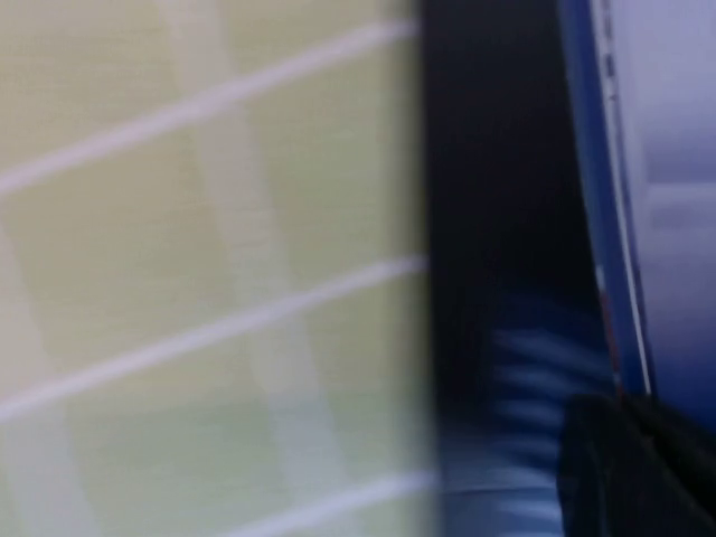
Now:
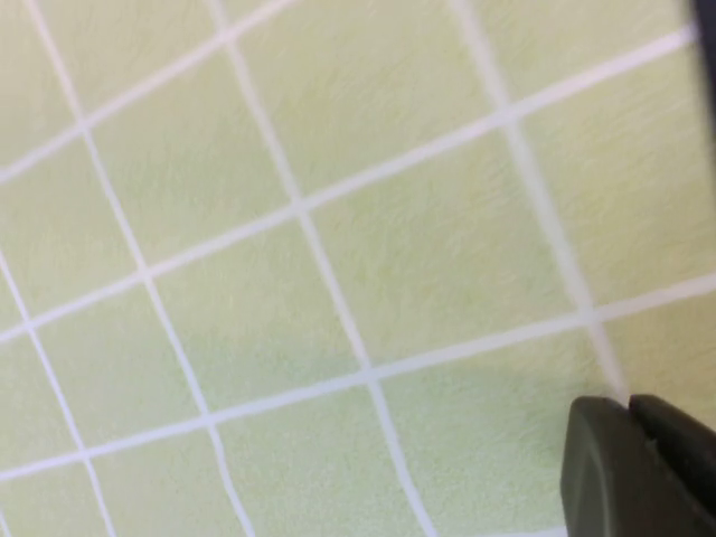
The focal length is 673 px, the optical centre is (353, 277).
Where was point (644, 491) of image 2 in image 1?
on the gripper
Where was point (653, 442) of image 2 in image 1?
on the gripper
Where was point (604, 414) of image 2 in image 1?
on the gripper
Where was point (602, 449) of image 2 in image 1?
on the gripper
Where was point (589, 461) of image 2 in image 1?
on the gripper
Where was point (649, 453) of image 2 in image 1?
on the gripper
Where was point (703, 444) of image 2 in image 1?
on the gripper
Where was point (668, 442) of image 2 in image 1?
on the gripper
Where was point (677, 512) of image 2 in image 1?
on the gripper
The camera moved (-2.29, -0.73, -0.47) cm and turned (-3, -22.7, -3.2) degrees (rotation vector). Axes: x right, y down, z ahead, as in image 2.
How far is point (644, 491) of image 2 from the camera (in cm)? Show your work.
Match in image 1: it moves with the camera, so can't triangulate
Depth by eye ≈ 8.0 cm
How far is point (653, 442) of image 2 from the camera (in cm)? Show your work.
Match in image 1: it moves with the camera, so can't triangulate
Depth by eye ≈ 9.5 cm
